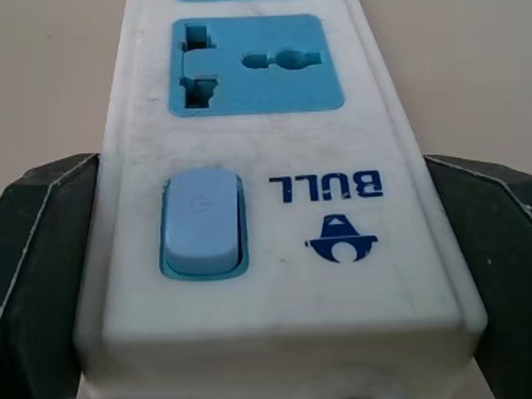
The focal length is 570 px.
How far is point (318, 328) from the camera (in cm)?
7.1
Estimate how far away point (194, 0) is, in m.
0.13
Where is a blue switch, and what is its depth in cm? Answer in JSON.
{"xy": [203, 242], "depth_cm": 7.7}
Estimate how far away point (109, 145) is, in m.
0.10
